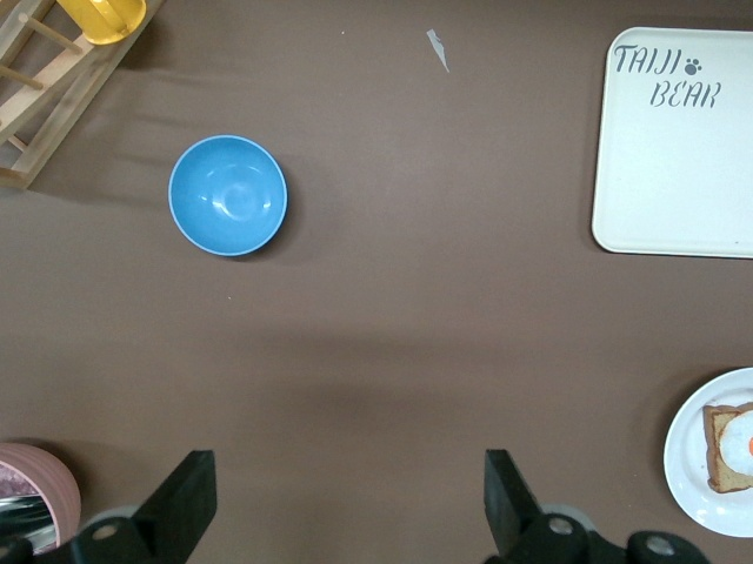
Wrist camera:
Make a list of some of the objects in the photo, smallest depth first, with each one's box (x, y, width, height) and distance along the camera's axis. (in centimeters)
1. wooden rack: [0, 0, 164, 189]; 52.7 cm
2. pink container: [0, 443, 81, 103]; 53.9 cm
3. white paper scrap: [427, 29, 22, 44]; 54.3 cm
4. blue bowl: [168, 135, 119, 121]; 54.9 cm
5. white plate: [592, 28, 161, 229]; 55.5 cm
6. bread slice: [702, 402, 51, 92]; 57.3 cm
7. white plate: [664, 368, 89, 169]; 58.1 cm

